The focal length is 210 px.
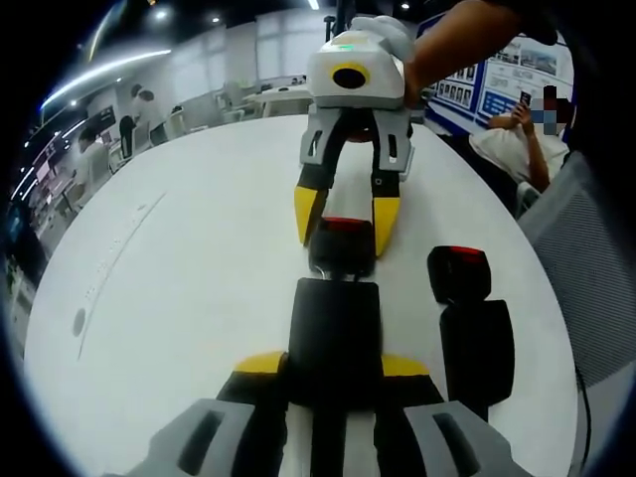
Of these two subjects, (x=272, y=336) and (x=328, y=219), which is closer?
(x=272, y=336)

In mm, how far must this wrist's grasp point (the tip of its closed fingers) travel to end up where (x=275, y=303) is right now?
58

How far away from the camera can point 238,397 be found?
0.064 metres

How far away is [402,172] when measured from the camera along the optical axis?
15.3cm

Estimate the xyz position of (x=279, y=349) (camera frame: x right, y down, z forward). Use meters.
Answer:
(-0.031, 0.061, 0.126)

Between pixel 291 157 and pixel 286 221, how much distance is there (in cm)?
16.7

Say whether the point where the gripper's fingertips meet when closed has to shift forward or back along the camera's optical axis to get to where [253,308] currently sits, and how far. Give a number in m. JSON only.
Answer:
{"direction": "forward", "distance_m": 0.029}

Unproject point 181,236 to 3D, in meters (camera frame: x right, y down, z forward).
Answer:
(-0.166, -0.023, 0.197)

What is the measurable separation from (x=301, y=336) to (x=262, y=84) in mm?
4517

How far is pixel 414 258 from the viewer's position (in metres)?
0.177

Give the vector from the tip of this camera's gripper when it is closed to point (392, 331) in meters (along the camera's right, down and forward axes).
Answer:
(0.041, -0.007, 0.019)

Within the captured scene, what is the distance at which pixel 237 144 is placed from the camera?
0.387 meters

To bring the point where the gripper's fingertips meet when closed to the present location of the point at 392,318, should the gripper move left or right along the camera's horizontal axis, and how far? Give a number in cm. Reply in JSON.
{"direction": "right", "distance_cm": 4.2}

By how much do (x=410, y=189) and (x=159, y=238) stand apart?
1.075 ft

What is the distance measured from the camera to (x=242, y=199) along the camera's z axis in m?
0.237

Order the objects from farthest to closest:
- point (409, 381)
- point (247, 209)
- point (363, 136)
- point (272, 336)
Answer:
point (247, 209) > point (363, 136) > point (272, 336) > point (409, 381)

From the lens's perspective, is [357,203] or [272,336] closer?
[272,336]

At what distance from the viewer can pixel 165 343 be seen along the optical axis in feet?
0.389

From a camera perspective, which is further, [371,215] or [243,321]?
[371,215]

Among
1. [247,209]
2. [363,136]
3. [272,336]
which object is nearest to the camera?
[272,336]

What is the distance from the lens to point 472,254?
140 millimetres

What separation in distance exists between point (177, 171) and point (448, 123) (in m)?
2.659

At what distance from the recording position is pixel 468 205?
240mm

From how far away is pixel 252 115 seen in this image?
2.000 meters

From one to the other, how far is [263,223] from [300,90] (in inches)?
75.42

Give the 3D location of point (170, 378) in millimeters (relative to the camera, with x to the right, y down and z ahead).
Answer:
(-114, 88, 101)

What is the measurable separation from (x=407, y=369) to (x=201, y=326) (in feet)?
0.465
